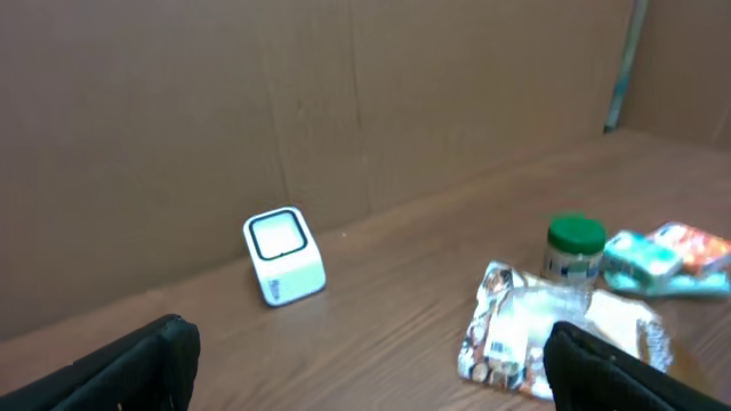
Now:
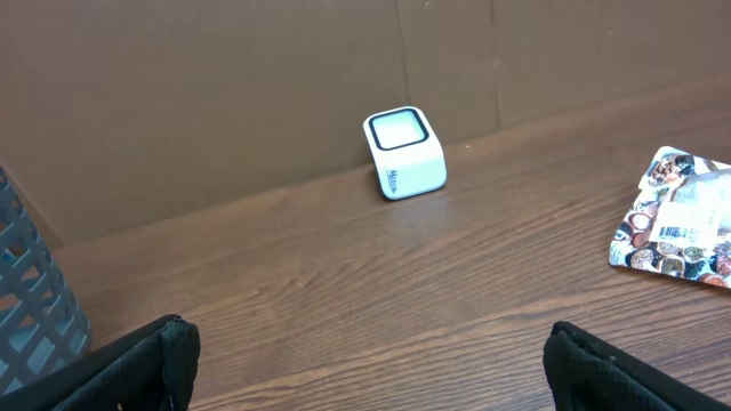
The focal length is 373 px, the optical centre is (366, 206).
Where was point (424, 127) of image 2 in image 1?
[303, 232]
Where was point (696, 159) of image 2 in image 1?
[513, 273]
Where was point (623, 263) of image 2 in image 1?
[467, 375]
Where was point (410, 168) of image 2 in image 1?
[291, 276]
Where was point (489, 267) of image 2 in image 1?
[365, 387]
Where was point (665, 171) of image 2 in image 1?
[494, 282]
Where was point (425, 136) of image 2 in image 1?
[304, 243]
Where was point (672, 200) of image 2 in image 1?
[498, 313]
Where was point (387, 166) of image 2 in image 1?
[268, 275]
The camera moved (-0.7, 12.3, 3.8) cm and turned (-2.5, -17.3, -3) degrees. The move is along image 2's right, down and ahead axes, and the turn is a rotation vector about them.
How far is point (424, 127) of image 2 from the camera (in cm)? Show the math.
Match in image 1: (303, 232)
Lens distortion: small
Without the rotation = (303, 232) rotated by (2.5, 17.3, 3) degrees = (416, 215)
Shift in y = 215 - 127 = 88 px
Pixels from centre = 215 - 206 = 9 px
Depth = (focal length * move down - pixels from centre * move ahead) / shift = (373 * 12.3 - 9 * 3.8) / 88 = (4587.9 - 34.2) / 88 = 4553.7 / 88 = 51.7 cm
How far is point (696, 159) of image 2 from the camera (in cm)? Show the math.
Match in image 1: (513, 273)
Lens distortion: small
Without the rotation = (513, 273) rotated by (2.5, 17.3, 3) degrees = (660, 280)
Shift in y = 280 - 159 = 121 px
Pixels from centre = 280 - 206 = 74 px
Depth = (focal length * move down - pixels from centre * move ahead) / shift = (373 * 12.3 - 74 * 3.8) / 121 = (4587.9 - 281.2) / 121 = 4306.7 / 121 = 35.6 cm
